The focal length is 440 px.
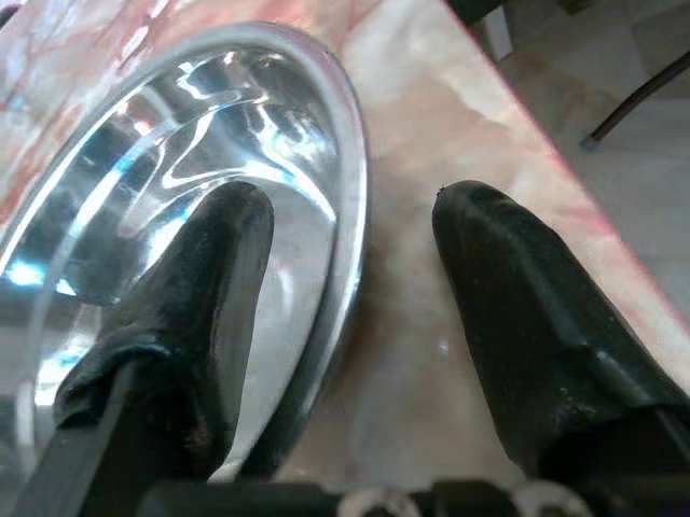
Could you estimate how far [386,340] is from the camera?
105 mm

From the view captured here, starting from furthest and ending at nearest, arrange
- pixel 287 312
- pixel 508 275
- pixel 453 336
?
pixel 287 312 → pixel 453 336 → pixel 508 275

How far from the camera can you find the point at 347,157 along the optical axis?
8.3cm

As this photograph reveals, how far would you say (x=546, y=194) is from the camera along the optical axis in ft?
0.344

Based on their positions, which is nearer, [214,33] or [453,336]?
[453,336]

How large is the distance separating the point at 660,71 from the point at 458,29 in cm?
87.4

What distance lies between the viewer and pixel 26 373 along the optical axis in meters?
0.148

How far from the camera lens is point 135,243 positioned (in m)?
0.167

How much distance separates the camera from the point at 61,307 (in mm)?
162

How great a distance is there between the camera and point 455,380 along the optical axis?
3.67 inches

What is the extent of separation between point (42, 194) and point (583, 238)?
0.177 m

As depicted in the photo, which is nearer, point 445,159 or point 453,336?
point 453,336

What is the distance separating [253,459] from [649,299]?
0.257 ft

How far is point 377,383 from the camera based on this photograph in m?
0.101

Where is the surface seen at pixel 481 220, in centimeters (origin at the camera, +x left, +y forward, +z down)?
(-2.4, 7.7, -0.6)

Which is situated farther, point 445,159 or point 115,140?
point 115,140

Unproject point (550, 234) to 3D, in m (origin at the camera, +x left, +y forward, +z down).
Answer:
(-0.033, 0.069, -0.003)

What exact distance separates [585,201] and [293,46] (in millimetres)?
79

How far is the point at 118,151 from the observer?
0.541 ft

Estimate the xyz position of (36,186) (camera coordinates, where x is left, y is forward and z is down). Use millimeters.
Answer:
(114, 161, -25)

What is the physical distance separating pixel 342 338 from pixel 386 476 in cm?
4.4

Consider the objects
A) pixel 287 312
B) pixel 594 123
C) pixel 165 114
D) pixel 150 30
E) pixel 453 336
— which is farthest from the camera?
pixel 594 123

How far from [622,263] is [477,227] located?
1.44 inches
